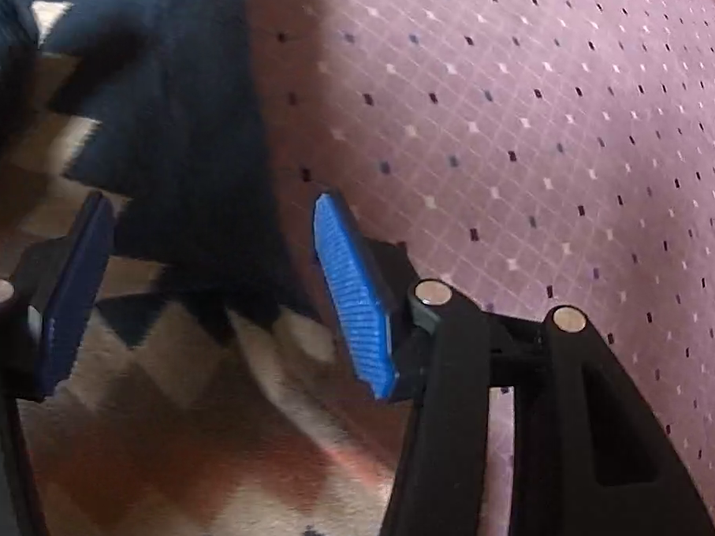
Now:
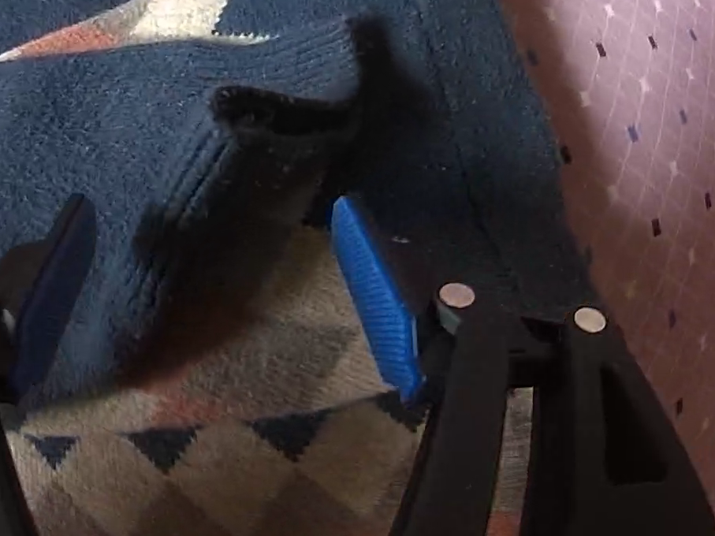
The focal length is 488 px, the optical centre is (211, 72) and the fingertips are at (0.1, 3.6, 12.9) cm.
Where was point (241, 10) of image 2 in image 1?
[56, 37]
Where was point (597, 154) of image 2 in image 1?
[342, 179]
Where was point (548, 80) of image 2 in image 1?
[302, 117]
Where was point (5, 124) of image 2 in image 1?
out of view
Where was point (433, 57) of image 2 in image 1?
[167, 84]
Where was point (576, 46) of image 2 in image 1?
[341, 94]
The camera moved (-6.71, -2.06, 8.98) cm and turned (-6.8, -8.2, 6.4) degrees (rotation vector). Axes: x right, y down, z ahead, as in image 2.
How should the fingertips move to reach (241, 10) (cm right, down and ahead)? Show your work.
Same point in image 1: (56, 37)
Lens distortion: too large to triangulate
Depth ≈ 19.0 cm
Right of the camera = (x - centre x) × depth / focal length = (241 - 211) × 19.0 / 488 = 1.2 cm
Down from the camera = (y - centre y) × depth / focal length = (10 - 72) × 19.0 / 488 = -2.4 cm
From the fingertips = (right, down, depth) - fingertips = (1.2, -2.4, 19.0) - (0.1, 3.6, 12.9) = (1.1, -6.0, 6.1) cm
Would the fingertips close on that exact spot? no
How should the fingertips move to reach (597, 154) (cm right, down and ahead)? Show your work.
Same point in image 1: (342, 179)
Lens distortion: too large to triangulate
Depth ≈ 17.8 cm
Right of the camera ≈ 18.7 cm
Down from the camera ≈ 3.9 cm
From the fingertips = (right, down, depth) - fingertips = (18.7, 3.9, 17.8) - (0.1, 3.6, 12.9) = (18.6, 0.3, 4.9) cm
Would the fingertips close on that exact spot? no
